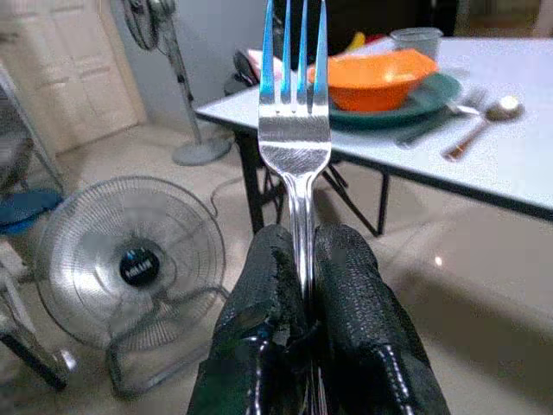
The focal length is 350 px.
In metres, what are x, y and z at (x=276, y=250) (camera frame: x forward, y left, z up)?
(0.078, 0.000, -0.010)

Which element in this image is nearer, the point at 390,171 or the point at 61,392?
the point at 390,171

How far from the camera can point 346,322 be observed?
61mm

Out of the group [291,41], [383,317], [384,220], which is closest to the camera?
[383,317]

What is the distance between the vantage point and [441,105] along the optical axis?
48.3cm

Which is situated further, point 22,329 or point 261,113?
point 22,329

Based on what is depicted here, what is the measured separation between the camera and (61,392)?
995mm

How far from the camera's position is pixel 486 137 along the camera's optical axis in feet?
1.355

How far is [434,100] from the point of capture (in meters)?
0.494

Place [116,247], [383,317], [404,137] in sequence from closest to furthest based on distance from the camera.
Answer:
[383,317]
[404,137]
[116,247]

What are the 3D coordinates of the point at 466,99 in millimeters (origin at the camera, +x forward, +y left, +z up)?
(499, -270, 148)

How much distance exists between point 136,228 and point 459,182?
2.569 feet

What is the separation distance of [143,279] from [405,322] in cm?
95.5

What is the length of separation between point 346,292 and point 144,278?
3.112ft

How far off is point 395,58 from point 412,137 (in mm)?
171

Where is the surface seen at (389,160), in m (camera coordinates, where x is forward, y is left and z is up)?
(0.409, -0.131, 0.050)

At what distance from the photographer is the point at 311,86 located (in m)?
0.130

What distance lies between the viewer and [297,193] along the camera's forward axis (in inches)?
4.24

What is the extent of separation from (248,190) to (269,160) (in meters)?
0.833

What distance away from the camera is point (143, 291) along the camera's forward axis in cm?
92.9

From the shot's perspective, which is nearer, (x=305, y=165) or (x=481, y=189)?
(x=305, y=165)

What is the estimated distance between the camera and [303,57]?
127 millimetres

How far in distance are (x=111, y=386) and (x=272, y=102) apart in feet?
3.645
